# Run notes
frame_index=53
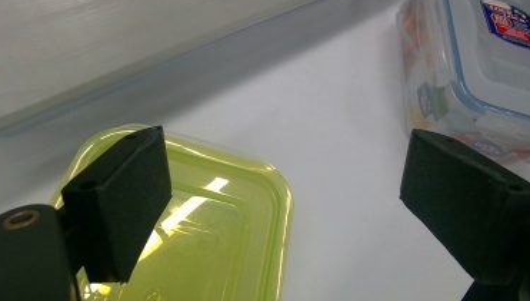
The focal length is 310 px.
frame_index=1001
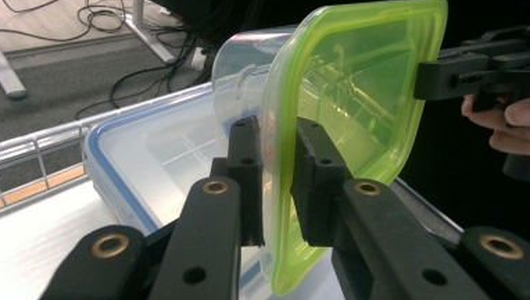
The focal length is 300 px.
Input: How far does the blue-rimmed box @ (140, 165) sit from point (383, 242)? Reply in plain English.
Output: roughly 138mm
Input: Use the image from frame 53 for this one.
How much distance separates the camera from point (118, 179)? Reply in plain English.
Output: Estimated at 76mm.
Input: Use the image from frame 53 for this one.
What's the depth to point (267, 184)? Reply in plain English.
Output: Approximately 169mm.
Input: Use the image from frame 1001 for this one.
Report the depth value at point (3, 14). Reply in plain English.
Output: Roughly 1529mm.
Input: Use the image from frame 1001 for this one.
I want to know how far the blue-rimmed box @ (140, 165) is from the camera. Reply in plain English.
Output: Approximately 163mm.
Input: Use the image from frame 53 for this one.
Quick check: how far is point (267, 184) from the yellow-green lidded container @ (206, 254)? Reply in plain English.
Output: 59mm
